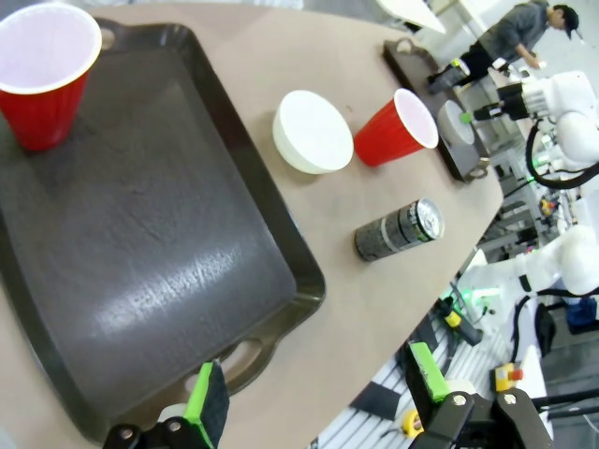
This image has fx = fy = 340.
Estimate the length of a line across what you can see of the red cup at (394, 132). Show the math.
Actual size: about 7.9 cm
Opposite edges: (375, 115), (415, 152)
Size in the image = sqrt((415 - 375)^2 + (152 - 115)^2) = 54 px
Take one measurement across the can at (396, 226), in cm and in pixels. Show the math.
Actual size: about 4.8 cm
Opposite edges: (392, 213), (405, 250)
Size in the image = sqrt((405 - 392)^2 + (250 - 213)^2) = 39 px
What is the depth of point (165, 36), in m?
0.35
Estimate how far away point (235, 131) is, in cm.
36.7
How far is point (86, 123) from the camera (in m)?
0.28
